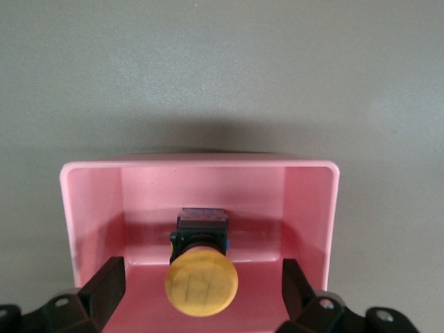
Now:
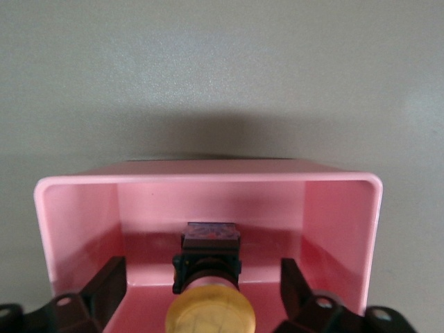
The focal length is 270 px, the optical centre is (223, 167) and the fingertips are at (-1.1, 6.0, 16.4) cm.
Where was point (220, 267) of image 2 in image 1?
[210, 241]
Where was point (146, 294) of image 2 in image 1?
[147, 271]
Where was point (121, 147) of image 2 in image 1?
[125, 141]
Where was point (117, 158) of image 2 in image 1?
[121, 151]
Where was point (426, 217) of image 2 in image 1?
[389, 205]
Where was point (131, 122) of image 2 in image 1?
[134, 120]
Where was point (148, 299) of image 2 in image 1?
[148, 275]
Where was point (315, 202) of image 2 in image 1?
[291, 189]
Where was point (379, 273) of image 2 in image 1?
[349, 254]
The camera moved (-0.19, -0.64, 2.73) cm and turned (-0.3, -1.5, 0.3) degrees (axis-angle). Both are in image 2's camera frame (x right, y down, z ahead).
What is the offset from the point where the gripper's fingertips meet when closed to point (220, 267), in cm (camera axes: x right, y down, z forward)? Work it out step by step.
Match in image 1: (210, 241)
Lens distortion: small
With the camera's turn undone = (210, 241) rotated by (0.3, 1.5, -0.3) degrees = (217, 239)
Shift in y = 239 - 267 = -28 px
Pixels from centre = 239 - 167 = 72 px
Depth = (focal length * move down - pixels from centre * move ahead) / shift = (270 * (-0.64) - 72 * 2.73) / (-28) = (-172.8 - 196.56) / (-28) = -369.36 / (-28) = 13.2 cm
Right of the camera = (x - centre x) * depth / focal length = (220 - 223) * 13.2 / 270 = -0.1 cm
Down from the camera = (y - centre y) * depth / focal length = (267 - 167) * 13.2 / 270 = 4.9 cm
From the fingertips = (right, down, depth) - fingertips = (-0.1, 4.9, 13.2) - (-1.1, 6.0, 16.4) = (1.0, -1.1, -3.2) cm
Between the fingers? maybe
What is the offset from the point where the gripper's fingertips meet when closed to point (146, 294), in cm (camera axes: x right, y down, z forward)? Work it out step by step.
Match in image 1: (147, 271)
Lens distortion: small
With the camera's turn undone = (147, 271) rotated by (0.3, 1.5, -0.3) degrees = (155, 269)
Shift in y = 269 - 294 = -25 px
Pixels from centre = 269 - 167 = 102 px
Depth = (focal length * move down - pixels from centre * move ahead) / shift = (270 * (-0.64) - 102 * 2.73) / (-25) = (-172.8 - 278.46) / (-25) = -451.26 / (-25) = 18.1 cm
Right of the camera = (x - centre x) * depth / focal length = (146 - 223) * 18.1 / 270 = -5.2 cm
Down from the camera = (y - centre y) * depth / focal length = (294 - 167) * 18.1 / 270 = 8.5 cm
From the fingertips = (right, down, depth) - fingertips = (-5.2, 8.5, 18.1) - (-1.1, 6.0, 16.4) = (-4.1, 2.5, 1.7) cm
Between the fingers? no
